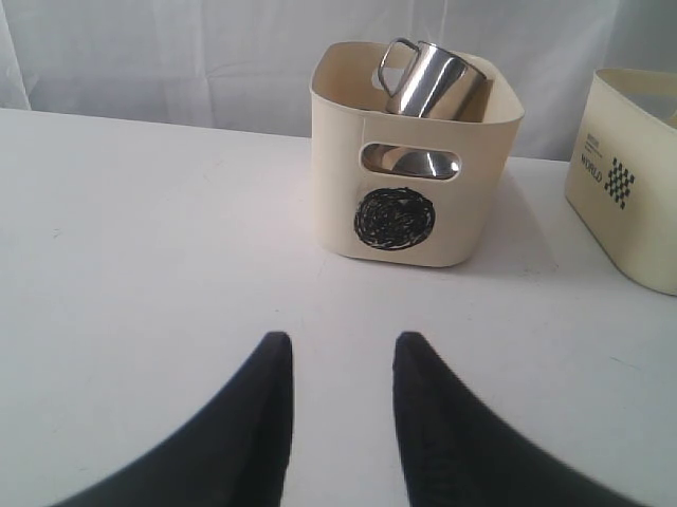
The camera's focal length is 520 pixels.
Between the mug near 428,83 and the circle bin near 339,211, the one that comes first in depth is the circle bin.
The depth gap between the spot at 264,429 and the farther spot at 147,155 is 0.544 m.
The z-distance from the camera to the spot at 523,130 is 0.754 m.
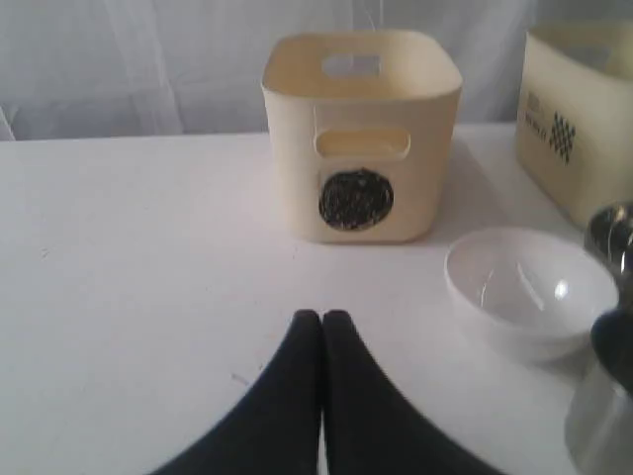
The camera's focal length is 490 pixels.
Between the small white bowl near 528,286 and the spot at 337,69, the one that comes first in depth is the small white bowl near 528,286.
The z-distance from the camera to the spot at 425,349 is 0.350 m.
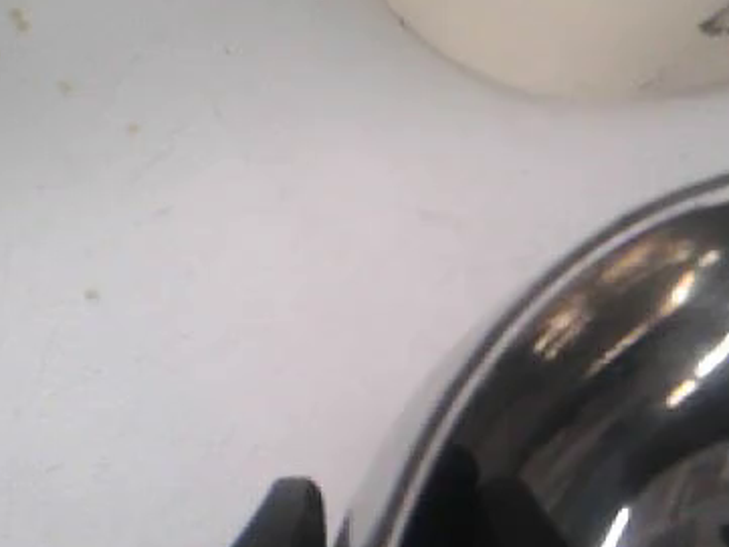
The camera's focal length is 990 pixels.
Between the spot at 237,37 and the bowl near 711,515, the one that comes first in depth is the bowl near 711,515.
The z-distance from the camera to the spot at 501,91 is 0.173 m.
